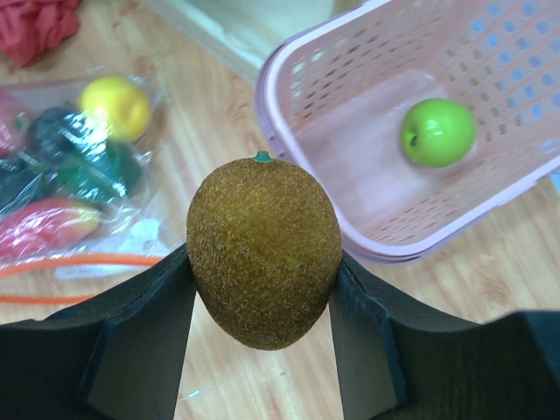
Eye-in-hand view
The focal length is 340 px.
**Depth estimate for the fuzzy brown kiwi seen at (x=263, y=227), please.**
About 10.4 centimetres

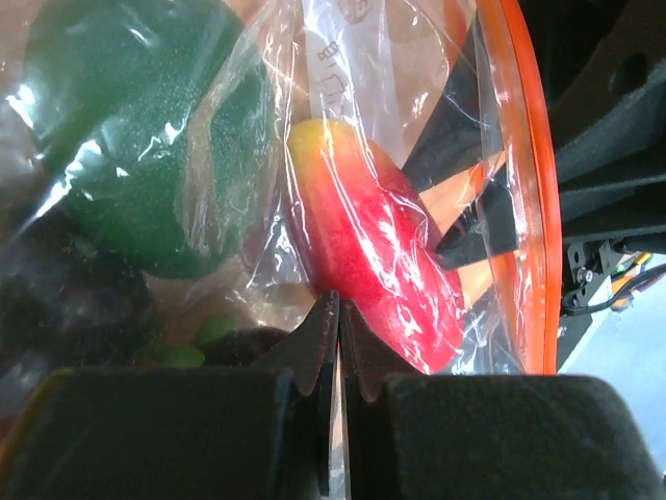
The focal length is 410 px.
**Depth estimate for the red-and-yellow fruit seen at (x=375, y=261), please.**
About 14.3 centimetres

